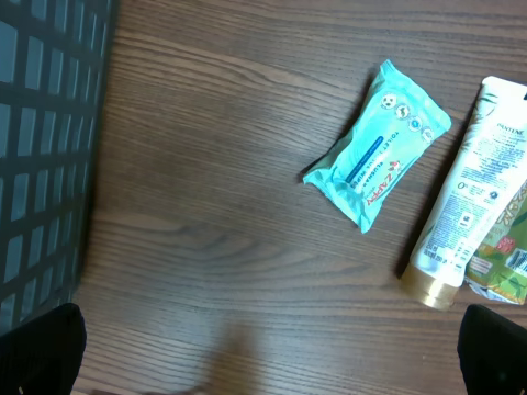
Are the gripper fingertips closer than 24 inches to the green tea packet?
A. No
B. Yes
B. Yes
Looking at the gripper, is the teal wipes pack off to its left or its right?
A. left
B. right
B. right
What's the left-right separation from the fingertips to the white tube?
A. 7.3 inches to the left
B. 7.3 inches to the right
B. 7.3 inches to the right
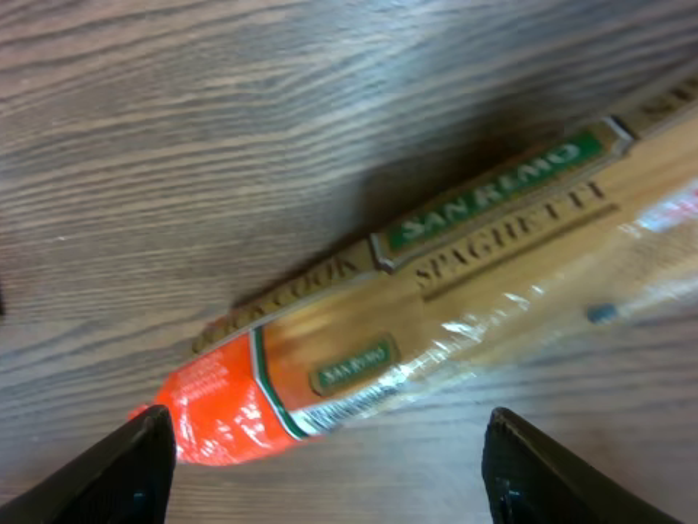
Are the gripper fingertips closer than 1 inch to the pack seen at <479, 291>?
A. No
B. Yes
A. No
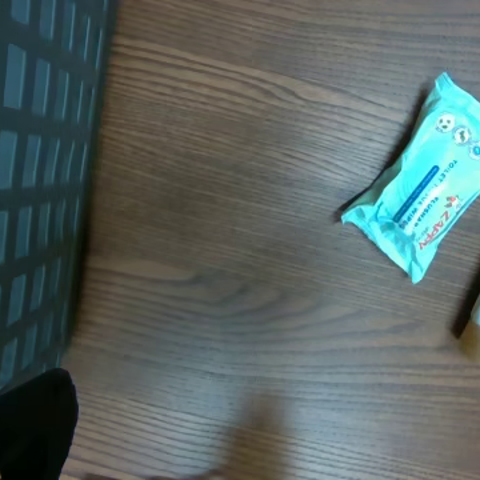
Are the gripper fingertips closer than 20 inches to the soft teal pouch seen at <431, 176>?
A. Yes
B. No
A. Yes
